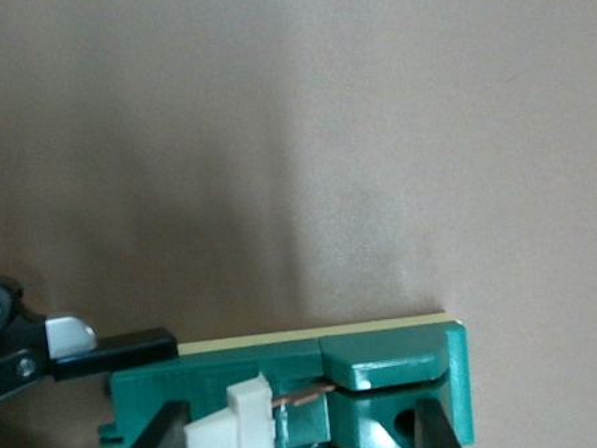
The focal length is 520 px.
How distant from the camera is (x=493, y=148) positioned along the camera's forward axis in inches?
7.90

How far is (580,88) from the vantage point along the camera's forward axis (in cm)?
20.2

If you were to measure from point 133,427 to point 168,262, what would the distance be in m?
0.058

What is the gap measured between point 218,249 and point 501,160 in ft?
0.382

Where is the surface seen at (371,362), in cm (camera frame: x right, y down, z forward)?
(2.2, 4.1, 15.2)

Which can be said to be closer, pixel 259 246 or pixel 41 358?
pixel 41 358

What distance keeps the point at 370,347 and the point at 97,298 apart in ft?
0.332

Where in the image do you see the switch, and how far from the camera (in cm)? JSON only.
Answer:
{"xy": [392, 366], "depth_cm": 15.1}

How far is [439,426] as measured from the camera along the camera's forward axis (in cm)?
13.2

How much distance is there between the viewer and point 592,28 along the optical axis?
0.203 meters

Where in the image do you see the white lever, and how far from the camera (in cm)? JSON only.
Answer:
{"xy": [232, 444], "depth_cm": 14.4}

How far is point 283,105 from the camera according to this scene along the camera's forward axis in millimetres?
196

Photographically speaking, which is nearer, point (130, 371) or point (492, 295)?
point (130, 371)

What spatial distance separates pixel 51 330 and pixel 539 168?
18.5 cm

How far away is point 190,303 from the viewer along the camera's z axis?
0.194 meters

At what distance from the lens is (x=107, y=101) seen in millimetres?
193

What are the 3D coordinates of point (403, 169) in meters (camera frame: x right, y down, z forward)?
(0.041, -0.021, 0.199)

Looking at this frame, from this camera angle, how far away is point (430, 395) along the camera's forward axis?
0.498 ft

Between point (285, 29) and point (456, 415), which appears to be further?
point (285, 29)
